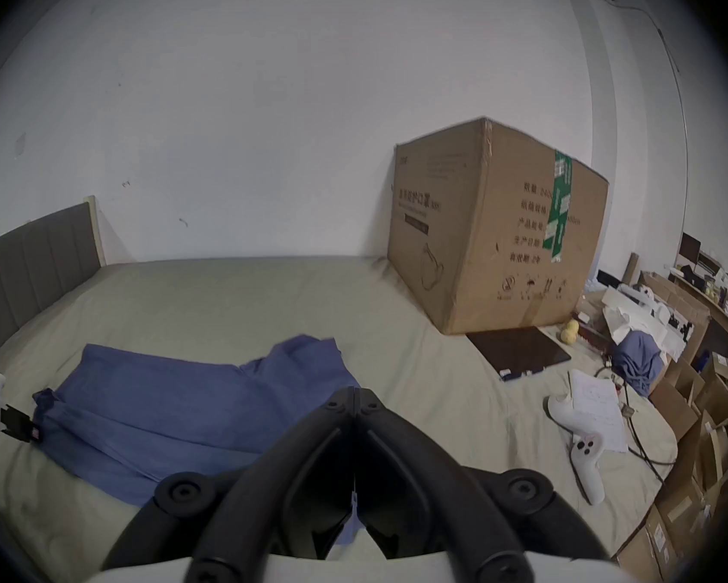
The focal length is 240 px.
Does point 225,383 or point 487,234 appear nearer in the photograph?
point 225,383

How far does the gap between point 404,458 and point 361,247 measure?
1039 mm

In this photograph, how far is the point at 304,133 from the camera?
0.816m

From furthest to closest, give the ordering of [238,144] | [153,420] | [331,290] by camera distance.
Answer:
1. [238,144]
2. [331,290]
3. [153,420]

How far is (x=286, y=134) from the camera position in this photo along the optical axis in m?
0.804

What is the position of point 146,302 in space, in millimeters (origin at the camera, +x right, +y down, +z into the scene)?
(-657, 35, 547)

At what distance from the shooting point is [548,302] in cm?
58.4

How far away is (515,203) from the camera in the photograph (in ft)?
1.435

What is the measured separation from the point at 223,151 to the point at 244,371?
2.889ft

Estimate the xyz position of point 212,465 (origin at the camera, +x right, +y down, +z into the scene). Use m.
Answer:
(-0.193, 0.228, 0.225)

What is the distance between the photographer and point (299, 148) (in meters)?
0.841

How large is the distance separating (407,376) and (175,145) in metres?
1.195

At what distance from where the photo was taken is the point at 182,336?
1.460 ft

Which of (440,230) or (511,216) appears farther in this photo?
(440,230)

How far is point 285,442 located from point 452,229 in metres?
0.551

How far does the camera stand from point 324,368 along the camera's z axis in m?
0.412

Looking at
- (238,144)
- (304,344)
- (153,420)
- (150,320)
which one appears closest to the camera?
(153,420)

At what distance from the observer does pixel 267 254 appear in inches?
39.63

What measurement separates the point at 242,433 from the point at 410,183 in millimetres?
828

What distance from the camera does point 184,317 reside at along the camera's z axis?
1.680ft

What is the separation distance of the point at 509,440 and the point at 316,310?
514 millimetres

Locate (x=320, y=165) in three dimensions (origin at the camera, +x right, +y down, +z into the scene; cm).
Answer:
(-16.9, -50.3, 88.8)

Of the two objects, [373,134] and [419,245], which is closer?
[419,245]
